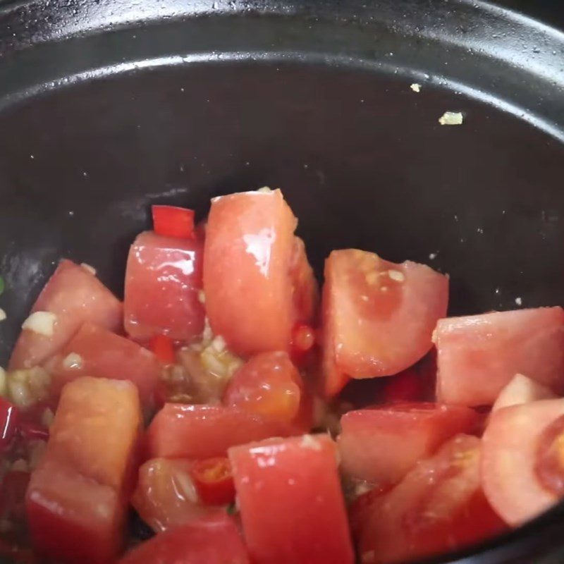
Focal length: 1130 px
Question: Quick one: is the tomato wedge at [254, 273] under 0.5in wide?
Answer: nope

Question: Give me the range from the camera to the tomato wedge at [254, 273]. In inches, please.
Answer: roughly 11.4in

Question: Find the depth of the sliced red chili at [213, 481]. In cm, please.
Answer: roughly 26.3cm

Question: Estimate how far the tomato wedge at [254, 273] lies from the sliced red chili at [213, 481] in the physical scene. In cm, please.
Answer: roughly 5.6cm

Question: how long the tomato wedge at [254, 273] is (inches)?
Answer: roughly 1.6in

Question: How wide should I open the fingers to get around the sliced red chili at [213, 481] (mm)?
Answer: roughly 11mm

